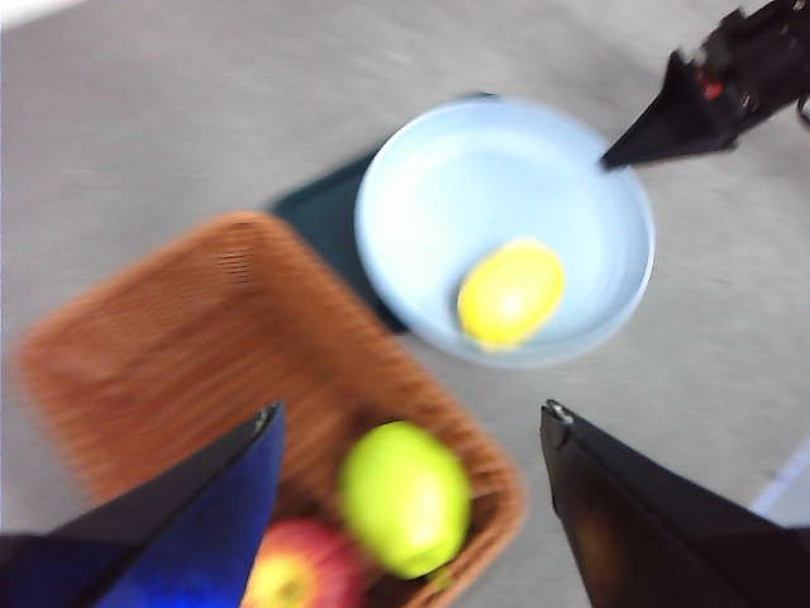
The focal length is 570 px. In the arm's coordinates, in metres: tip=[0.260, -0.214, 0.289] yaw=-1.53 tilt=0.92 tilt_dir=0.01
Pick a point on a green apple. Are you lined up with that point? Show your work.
Green apple: at (406, 494)
Where the gripper would land if it went straight down: (401, 562)
Gap right in the image ≈ 0.003 m
Gap up in the image ≈ 0.032 m
Image right, in the arm's axes = (cos(yaw), sin(yaw)) = (cos(-1.53), sin(-1.53)) = (0.041, -0.999)
Image up, in the arm's axes = (-sin(yaw), cos(yaw)) = (0.999, 0.041)
Move = gap right × image right + gap up × image up = 0.003 × (0.041, -0.999) + 0.032 × (0.999, 0.041) = (0.032, -0.002) m
Target = tip + move = (0.260, -0.214) + (0.032, -0.002) = (0.292, -0.216) m
Length of the move = √(0.032² + (-0.002)²) = 0.032 m
Lined up (within 0.02 m)? 0.032 ≥ 0.02, so no
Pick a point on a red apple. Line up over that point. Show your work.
Red apple: at (308, 564)
Where the gripper would land if it went straight down: (401, 562)
Gap right in the image ≈ -0.048 m
Gap up in the image ≈ -0.002 m
Image right, in the arm's axes = (cos(yaw), sin(yaw)) = (cos(-1.53), sin(-1.53)) = (0.041, -0.999)
Image up, in the arm's axes = (-sin(yaw), cos(yaw)) = (0.999, 0.041)
Move = gap right × image right + gap up × image up = -0.048 × (0.041, -0.999) + (-0.002) × (0.999, 0.041) = (-0.004, 0.048) m
Target = tip + move = (0.260, -0.214) + (-0.004, 0.048) = (0.256, -0.166) m
Length of the move = √((-0.004)² + 0.048²) = 0.048 m
Lined up before the move (within 0.02 m)? 0.048 ≥ 0.02, so no
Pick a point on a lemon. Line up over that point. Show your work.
Lemon: at (510, 294)
Where the gripper would land if it went straight down: (401, 562)
Gap right in the image ≈ 0.077 m
Gap up in the image ≈ 0.174 m
Image right, in the arm's axes = (cos(yaw), sin(yaw)) = (cos(-1.53), sin(-1.53)) = (0.041, -0.999)
Image up, in the arm's axes = (-sin(yaw), cos(yaw)) = (0.999, 0.041)
Move = gap right × image right + gap up × image up = 0.077 × (0.041, -0.999) + 0.174 × (0.999, 0.041) = (0.177, -0.070) m
Target = tip + move = (0.260, -0.214) + (0.177, -0.070) = (0.437, -0.284) m
Length of the move = √(0.177² + (-0.070)²) = 0.190 m
Lined up before the move (within 0.02 m)? 0.190 ≥ 0.02, so no
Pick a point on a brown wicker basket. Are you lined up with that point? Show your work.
Brown wicker basket: at (232, 322)
Where the gripper would land if it went straight down: (401, 562)
Gap right in the image ≈ -0.130 m
Gap up in the image ≈ 0.177 m
Image right, in the arm's axes = (cos(yaw), sin(yaw)) = (cos(-1.53), sin(-1.53)) = (0.041, -0.999)
Image up, in the arm's axes = (-sin(yaw), cos(yaw)) = (0.999, 0.041)
Move = gap right × image right + gap up × image up = -0.130 × (0.041, -0.999) + 0.177 × (0.999, 0.041) = (0.171, 0.137) m
Target = tip + move = (0.260, -0.214) + (0.171, 0.137) = (0.431, -0.077) m
Length of the move = √(0.171² + 0.137²) = 0.219 m
Lined up (within 0.02 m)? 0.219 ≥ 0.02, so no
